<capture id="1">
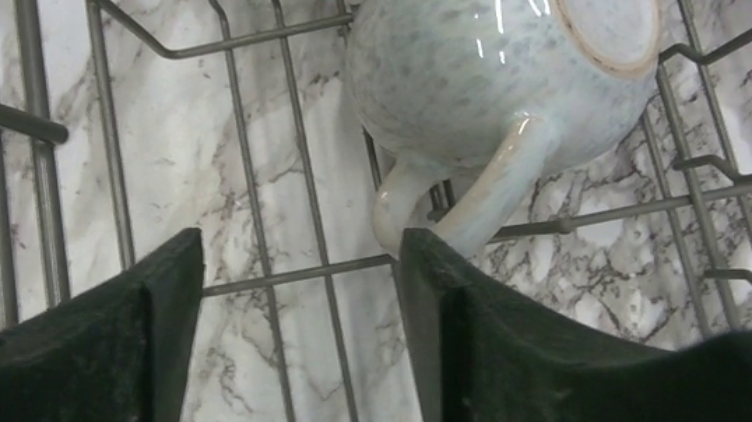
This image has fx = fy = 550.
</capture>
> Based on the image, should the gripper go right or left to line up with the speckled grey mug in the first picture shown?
right
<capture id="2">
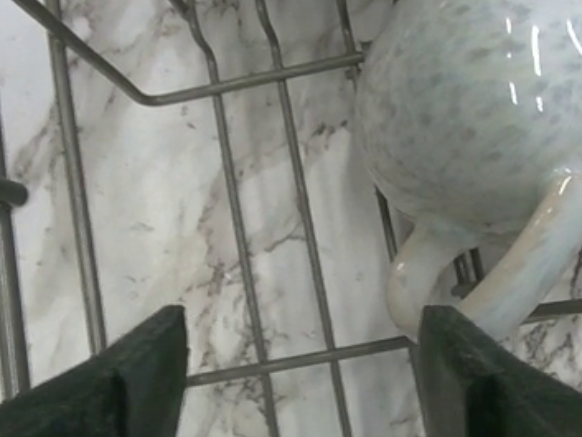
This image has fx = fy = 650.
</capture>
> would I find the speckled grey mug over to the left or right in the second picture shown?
right
